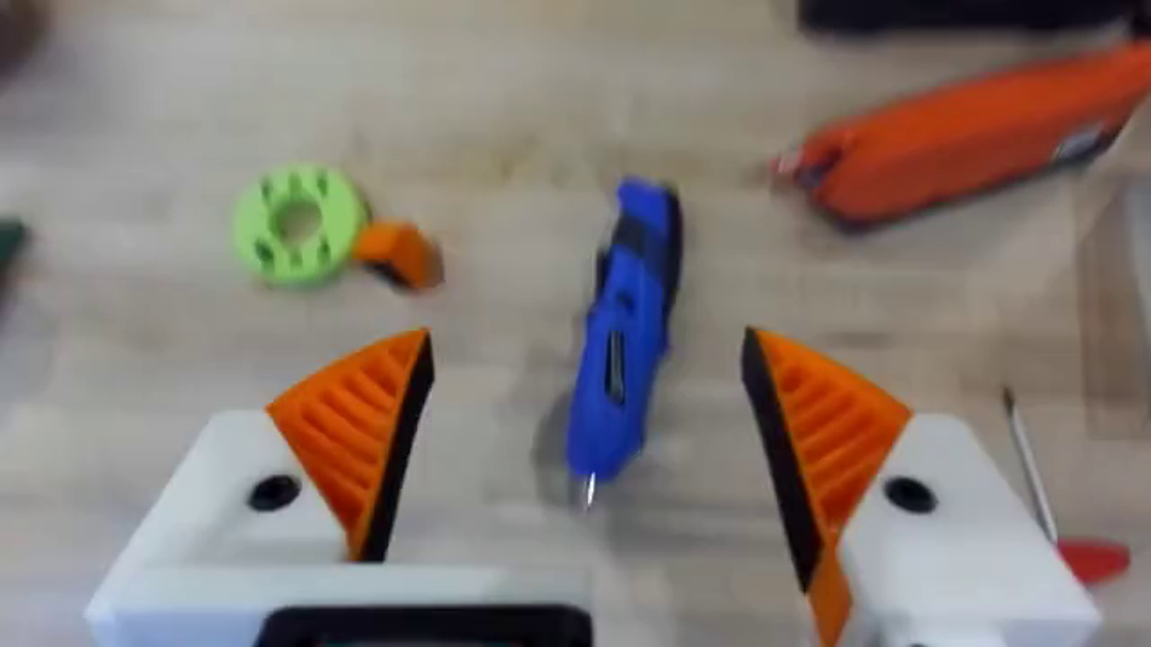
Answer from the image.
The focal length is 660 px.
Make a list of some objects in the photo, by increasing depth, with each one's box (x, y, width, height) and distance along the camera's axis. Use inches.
- orange power tool: [772, 43, 379, 187]; 15.1 in
- orange plastic part: [352, 223, 90, 66]; 15.4 in
- black plastic part: [604, 331, 22, 77]; 15.7 in
- black plastic part: [365, 262, 49, 29]; 16.1 in
- blue utility knife: [567, 178, 115, 329]; 16.3 in
- green plastic ring: [234, 165, 133, 119]; 17.6 in
- black plastic part: [815, 131, 304, 104]; 18.1 in
- dark green object: [0, 219, 27, 52]; 18.4 in

